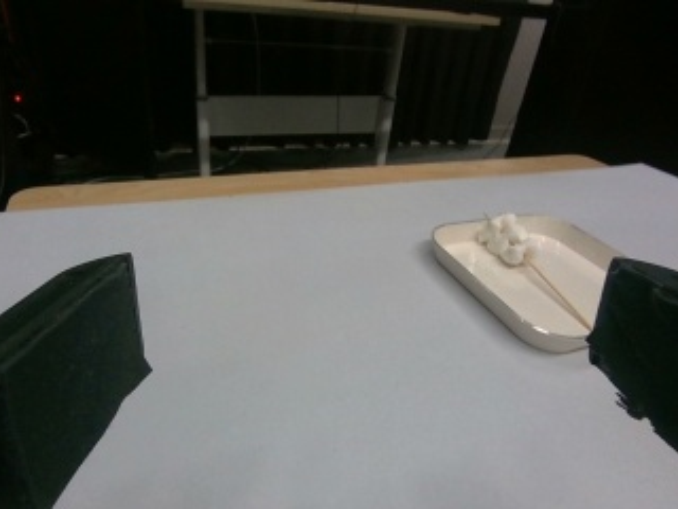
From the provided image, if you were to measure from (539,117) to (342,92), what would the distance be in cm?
90.6

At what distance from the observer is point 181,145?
1.975m

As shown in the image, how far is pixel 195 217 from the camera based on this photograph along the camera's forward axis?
40.5 cm

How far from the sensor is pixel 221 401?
23.8 cm

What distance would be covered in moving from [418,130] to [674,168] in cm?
158.7

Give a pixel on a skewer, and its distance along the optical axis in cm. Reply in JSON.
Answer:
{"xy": [560, 293], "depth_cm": 35.6}

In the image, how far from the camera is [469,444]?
234 mm

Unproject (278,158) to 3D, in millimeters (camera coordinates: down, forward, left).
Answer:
(-468, 2229, 295)

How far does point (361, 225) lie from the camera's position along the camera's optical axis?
42.6 cm

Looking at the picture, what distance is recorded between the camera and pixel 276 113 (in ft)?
6.098

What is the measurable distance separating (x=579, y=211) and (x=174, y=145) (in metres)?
1.802

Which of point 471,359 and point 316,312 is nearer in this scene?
point 471,359

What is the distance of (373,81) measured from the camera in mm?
2119

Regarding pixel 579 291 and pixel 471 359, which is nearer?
pixel 471 359

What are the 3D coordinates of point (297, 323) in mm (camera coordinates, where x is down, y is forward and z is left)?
(45, 298, 27)

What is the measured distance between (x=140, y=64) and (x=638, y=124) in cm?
144.6

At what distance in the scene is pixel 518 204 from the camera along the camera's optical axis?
505 mm

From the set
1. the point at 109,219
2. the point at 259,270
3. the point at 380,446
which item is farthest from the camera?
the point at 109,219
